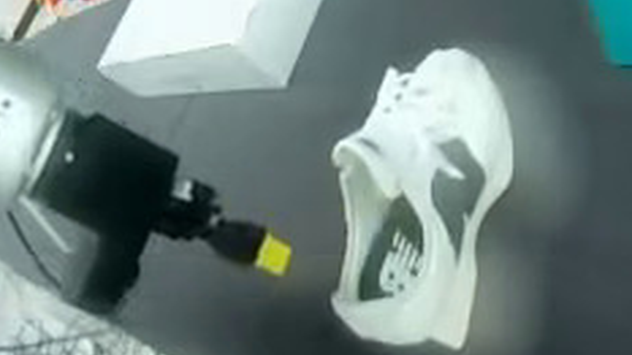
(1) If the image were flipped so that up becomes down, which side of the shoe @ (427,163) would the white shoebox be on, left or right?
A) right
B) left
Solution: B
(2) If the wrist camera rolled 180 degrees about its lens axis, on which side of the white shoebox would the shoe appear, left or right?
A) left
B) right
Solution: A
(3) If each object's y is its pixel distance from the top edge of the image, which is farther from zero, the white shoebox or the shoe?
A) the shoe
B) the white shoebox
Solution: A
(4) If a function returns true when its first argument is farther from the camera, does `check(the shoe, the white shoebox)` return true?
A) yes
B) no
Solution: B
(5) Dragging both straight at the camera, does the shoe reach it after the white shoebox?
A) yes
B) no
Solution: B
